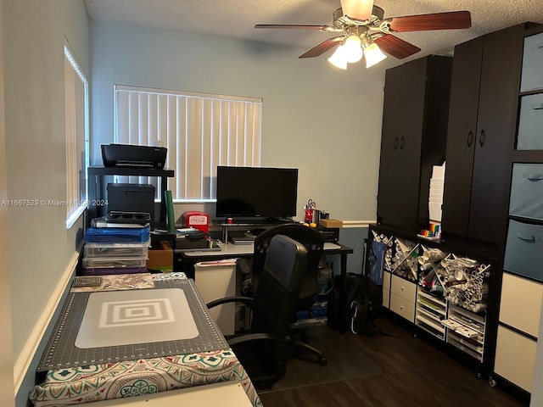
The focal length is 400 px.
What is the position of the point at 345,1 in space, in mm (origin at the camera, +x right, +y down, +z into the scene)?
(398, -1085, 2160)

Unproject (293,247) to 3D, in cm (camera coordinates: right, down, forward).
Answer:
(10, 21, 190)

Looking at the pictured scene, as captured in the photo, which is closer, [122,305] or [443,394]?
[122,305]

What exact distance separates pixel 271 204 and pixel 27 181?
7.76 feet

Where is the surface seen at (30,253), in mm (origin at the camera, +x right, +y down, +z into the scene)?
(-735, 151, 1228)

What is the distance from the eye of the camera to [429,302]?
327 centimetres

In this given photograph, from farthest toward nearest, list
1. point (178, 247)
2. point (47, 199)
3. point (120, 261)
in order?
point (178, 247) → point (120, 261) → point (47, 199)

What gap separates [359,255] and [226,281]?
1610 mm

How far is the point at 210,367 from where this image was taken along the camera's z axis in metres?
1.30

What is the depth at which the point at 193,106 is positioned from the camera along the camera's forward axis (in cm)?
336

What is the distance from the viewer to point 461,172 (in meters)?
3.01

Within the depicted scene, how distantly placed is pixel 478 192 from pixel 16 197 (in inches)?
110

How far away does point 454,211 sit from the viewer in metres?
3.07

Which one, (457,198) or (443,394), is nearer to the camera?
(443,394)

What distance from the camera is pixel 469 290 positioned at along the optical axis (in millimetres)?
2824

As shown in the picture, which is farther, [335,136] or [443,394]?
[335,136]

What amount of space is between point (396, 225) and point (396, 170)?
0.52 meters

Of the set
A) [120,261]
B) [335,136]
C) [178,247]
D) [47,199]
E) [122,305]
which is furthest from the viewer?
[335,136]

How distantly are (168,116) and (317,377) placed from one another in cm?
228

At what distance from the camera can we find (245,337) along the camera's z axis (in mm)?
1851

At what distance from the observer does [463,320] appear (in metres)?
2.95

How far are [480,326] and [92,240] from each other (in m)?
2.62

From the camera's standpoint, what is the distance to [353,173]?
12.9ft
